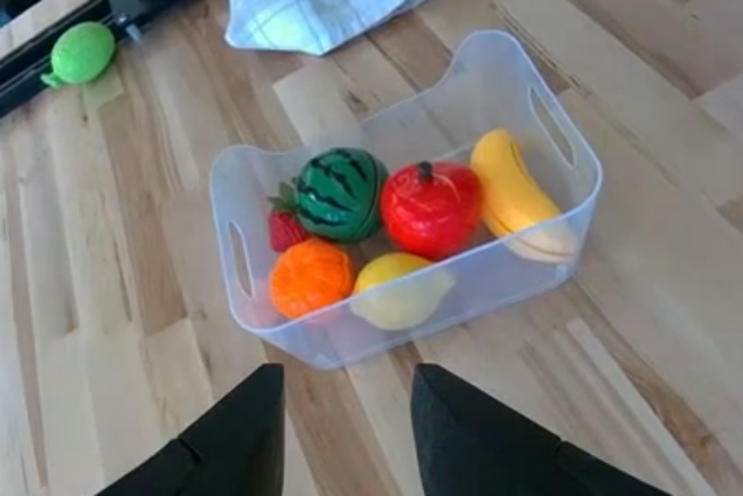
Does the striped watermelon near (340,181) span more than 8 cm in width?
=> no
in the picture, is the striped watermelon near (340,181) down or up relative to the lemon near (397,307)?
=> up
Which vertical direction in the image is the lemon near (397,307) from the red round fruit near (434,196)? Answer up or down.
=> down
